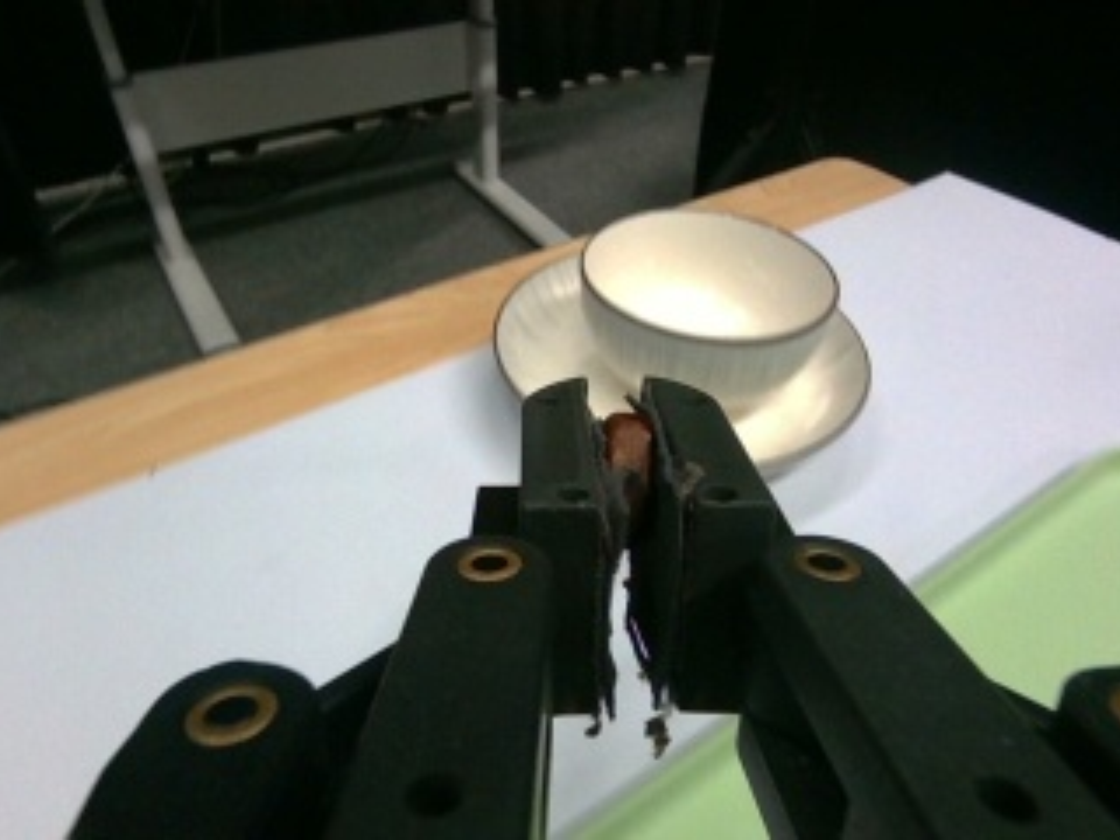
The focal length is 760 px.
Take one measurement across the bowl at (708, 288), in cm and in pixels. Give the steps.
True size ≈ 10.7 cm
Opposite edges: (581, 271), (818, 335)
Size in the image = sqrt((818 - 581)^2 + (335 - 271)^2) = 245 px
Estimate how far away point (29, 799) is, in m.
0.234
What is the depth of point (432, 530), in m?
0.317
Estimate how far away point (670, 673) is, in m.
0.086
